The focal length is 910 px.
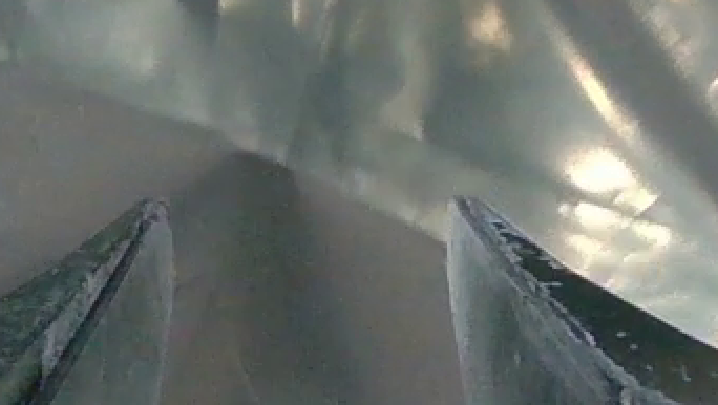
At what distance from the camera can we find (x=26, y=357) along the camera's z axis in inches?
3.26

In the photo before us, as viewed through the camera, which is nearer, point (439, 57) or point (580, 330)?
point (580, 330)

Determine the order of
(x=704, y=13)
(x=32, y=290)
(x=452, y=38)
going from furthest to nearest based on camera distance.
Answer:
(x=452, y=38), (x=704, y=13), (x=32, y=290)

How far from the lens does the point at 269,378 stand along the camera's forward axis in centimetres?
27.0

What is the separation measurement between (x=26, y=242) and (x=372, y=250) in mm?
100

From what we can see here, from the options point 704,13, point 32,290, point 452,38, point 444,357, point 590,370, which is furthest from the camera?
point 444,357

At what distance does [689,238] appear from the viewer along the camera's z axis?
218 mm

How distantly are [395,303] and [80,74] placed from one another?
0.12 m

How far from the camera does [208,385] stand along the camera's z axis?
269 millimetres

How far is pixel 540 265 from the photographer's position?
0.365 feet

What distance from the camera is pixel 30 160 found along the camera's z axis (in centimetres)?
26.9

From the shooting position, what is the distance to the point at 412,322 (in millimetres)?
256

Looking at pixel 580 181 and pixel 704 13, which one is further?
pixel 580 181

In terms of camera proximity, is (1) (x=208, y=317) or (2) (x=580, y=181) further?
(1) (x=208, y=317)

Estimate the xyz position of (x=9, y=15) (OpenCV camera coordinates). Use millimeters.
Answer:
(-107, -57, 267)

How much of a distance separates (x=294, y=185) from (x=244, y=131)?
21 millimetres

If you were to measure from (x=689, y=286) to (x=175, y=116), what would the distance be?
0.474ft

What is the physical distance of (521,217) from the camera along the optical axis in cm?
23.2

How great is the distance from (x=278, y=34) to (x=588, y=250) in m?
0.10

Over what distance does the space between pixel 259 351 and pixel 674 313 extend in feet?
0.38

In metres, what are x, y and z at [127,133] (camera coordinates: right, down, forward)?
(-0.069, -0.021, 0.267)

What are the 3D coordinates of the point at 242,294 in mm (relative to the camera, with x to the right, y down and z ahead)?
(-34, 26, 267)

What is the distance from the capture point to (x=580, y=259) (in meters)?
0.23
